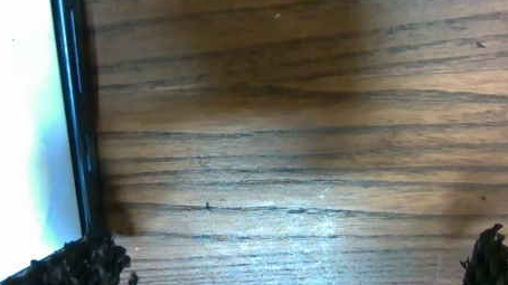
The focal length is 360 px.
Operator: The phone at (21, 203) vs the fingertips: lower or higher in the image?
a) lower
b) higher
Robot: b
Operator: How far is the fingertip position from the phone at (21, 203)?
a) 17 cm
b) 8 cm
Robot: b
